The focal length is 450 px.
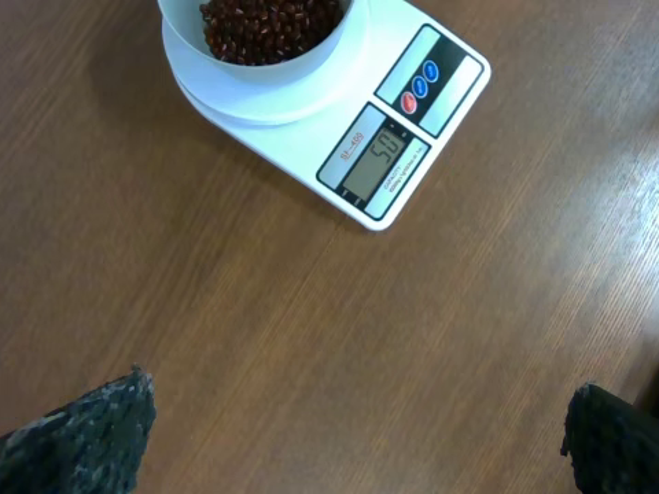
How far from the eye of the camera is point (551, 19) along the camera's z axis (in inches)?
13.18

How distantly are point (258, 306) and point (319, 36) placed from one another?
19.0 centimetres

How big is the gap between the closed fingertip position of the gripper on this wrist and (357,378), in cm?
22.8

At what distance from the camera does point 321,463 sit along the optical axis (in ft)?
1.01

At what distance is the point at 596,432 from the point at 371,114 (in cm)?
26.7

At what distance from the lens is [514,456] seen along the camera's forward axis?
0.981 feet

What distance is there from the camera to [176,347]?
1.075 ft

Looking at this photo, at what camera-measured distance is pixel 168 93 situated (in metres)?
0.35

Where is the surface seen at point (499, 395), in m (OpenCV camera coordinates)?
(0.120, 0.105, 0.305)

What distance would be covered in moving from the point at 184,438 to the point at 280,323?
10.4 centimetres

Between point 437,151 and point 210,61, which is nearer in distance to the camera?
point 210,61

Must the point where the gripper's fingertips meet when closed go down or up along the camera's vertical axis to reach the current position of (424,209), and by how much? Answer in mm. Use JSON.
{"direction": "up", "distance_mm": 62}

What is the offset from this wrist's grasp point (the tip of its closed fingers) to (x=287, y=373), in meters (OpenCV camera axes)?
(-0.036, 0.056, 0.224)

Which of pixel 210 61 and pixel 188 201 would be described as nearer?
pixel 210 61

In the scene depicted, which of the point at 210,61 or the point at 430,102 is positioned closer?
the point at 210,61

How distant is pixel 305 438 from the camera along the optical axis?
31.2 centimetres

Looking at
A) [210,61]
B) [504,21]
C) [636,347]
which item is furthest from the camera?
[504,21]

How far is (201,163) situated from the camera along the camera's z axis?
0.34 metres

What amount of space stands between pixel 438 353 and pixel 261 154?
18.8cm

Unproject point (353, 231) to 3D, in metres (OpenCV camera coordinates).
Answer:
(0.018, -0.012, 0.327)

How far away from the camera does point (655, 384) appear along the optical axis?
0.972 ft

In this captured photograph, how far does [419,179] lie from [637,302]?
0.18 m

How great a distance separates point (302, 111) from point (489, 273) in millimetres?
174

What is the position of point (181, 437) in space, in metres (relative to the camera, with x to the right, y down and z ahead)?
(-0.102, 0.133, 0.320)

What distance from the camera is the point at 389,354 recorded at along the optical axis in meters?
0.32

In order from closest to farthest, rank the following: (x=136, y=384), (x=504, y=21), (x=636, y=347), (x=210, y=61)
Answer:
(x=136, y=384), (x=210, y=61), (x=636, y=347), (x=504, y=21)

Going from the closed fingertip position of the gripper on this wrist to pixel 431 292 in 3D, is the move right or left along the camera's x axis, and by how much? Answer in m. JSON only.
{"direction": "right", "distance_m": 0.067}
